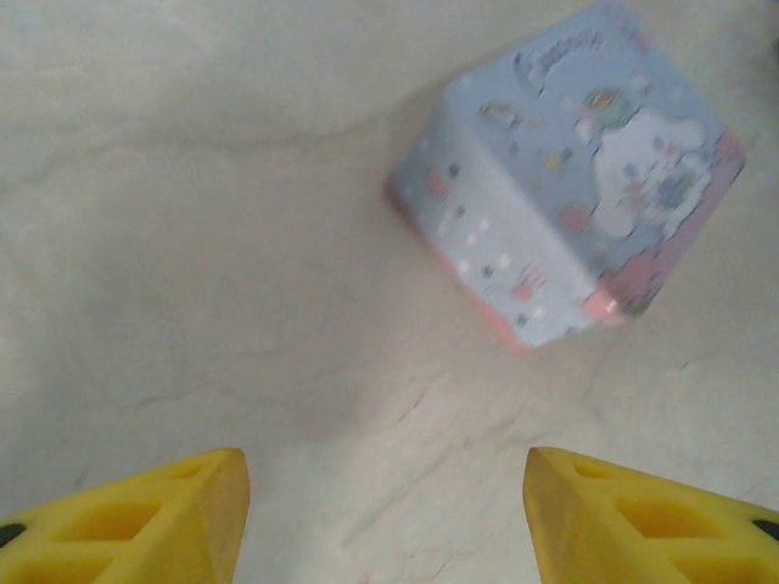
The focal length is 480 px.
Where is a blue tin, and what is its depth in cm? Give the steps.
Position in the image: (560, 195)
Edges: (479, 67), (661, 287)
Span in the image = √((661 - 479)² + (287 - 67)²) = 286 px
True span ≈ 12.7 cm
Depth = focal length · true span / span in the image = 480 · 12.7 / 286 = 21.3 cm
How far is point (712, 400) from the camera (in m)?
0.308
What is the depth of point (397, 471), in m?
0.214
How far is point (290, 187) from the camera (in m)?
0.243
